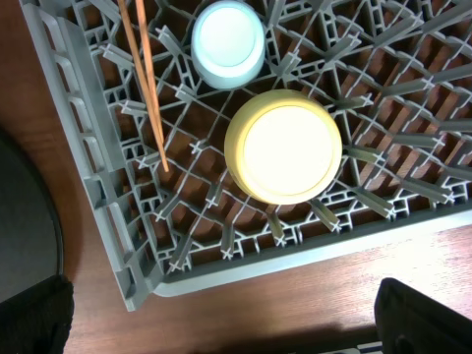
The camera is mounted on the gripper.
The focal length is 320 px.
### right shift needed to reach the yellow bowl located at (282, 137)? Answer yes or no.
Yes

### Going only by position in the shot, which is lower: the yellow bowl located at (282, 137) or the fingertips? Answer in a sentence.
The fingertips are lower in the shot.

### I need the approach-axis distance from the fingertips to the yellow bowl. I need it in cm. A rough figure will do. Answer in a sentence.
The gripper's remaining advance to be level with the yellow bowl is 20 cm.

